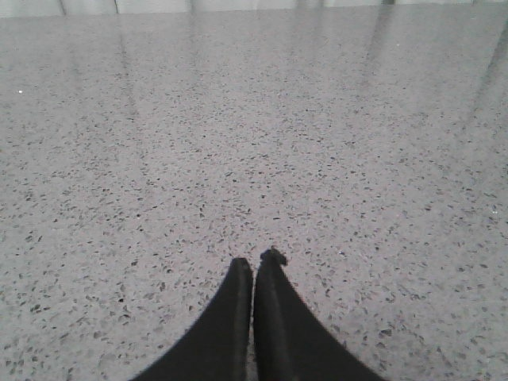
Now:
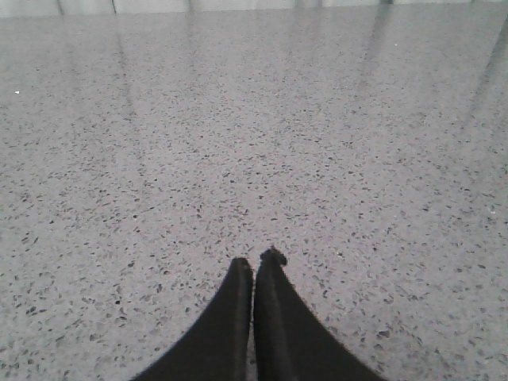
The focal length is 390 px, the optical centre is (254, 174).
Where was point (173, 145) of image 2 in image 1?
[176, 145]
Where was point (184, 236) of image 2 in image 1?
[187, 235]
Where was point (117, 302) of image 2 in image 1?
[121, 300]
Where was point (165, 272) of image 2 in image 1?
[168, 271]
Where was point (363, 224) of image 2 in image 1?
[365, 223]
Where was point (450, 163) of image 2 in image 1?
[452, 163]
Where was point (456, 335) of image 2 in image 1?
[457, 334]
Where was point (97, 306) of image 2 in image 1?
[101, 304]
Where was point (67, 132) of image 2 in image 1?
[70, 131]
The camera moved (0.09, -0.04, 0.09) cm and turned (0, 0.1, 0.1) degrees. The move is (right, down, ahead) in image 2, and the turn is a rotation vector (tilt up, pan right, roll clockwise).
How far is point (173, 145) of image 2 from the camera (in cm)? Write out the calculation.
Match in image 1: (176, 145)
Lens distortion: small
With the camera's turn undone = (176, 145) rotated by (0, -0.1, -0.1) degrees = (175, 145)
Shift in x = 175 - 173 = 2 px, too small to triangulate
Depth by eye ~ 26.1 cm
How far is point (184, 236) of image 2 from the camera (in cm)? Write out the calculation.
Match in image 1: (187, 235)
Lens distortion: small
With the camera's turn undone = (187, 235) rotated by (0, -0.1, -0.1) degrees = (186, 235)
Shift in x = 186 - 184 = 2 px, too small to triangulate
Depth by eye ~ 19.0 cm
